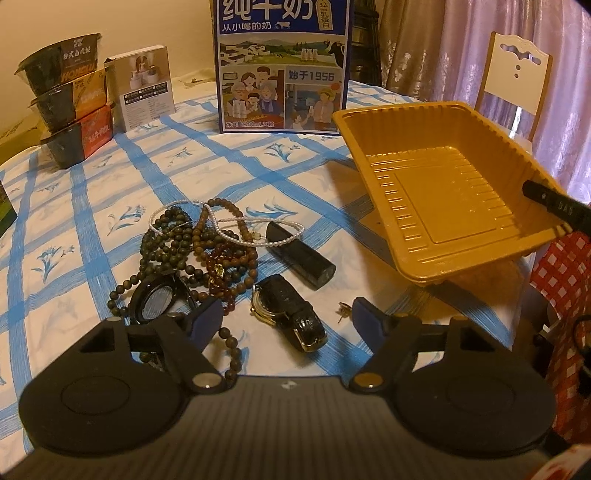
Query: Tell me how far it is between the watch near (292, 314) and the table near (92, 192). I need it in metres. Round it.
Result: 0.35
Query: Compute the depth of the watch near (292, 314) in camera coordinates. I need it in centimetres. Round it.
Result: 16
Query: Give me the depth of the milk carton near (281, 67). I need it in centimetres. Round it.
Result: 40
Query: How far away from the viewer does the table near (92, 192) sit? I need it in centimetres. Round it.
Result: 33
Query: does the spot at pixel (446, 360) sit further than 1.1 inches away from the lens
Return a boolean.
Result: True
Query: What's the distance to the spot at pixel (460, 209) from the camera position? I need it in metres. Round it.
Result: 0.27
